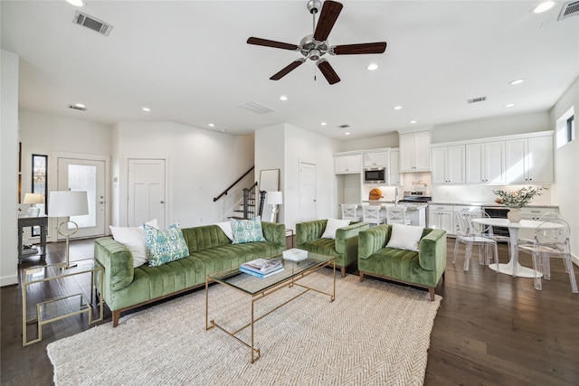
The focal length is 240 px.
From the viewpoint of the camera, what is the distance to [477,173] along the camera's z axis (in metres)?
5.90

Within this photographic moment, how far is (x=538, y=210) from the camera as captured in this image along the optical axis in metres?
5.01

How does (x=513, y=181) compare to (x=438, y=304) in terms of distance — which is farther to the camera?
(x=513, y=181)

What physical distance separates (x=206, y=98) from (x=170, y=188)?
2.78 meters

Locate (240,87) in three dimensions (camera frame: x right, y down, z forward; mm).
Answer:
(-825, -1772, 4035)

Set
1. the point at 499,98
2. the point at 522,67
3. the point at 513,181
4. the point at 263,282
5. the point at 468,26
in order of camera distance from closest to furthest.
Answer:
the point at 263,282, the point at 468,26, the point at 522,67, the point at 499,98, the point at 513,181

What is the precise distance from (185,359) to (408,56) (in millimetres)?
3991

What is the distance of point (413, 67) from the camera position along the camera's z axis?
338cm

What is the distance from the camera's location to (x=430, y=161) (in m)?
6.44

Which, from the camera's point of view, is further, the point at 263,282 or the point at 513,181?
the point at 513,181

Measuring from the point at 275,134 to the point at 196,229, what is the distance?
3749 mm

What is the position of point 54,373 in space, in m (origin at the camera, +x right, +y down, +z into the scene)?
(-1.57, 1.21, 1.62)

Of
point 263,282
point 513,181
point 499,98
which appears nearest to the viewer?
point 263,282

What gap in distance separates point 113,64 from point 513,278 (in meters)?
6.18

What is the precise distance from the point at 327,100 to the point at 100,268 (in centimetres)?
429

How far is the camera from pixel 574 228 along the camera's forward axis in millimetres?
3973

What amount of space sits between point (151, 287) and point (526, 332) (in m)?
3.42

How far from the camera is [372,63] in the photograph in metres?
3.25

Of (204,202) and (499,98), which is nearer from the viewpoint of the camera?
(499,98)

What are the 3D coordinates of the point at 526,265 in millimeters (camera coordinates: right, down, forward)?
(3813, 1167, 3885)

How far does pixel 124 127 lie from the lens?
5.94 metres

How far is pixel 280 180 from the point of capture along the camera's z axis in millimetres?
6207

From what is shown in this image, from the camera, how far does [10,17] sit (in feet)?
8.05
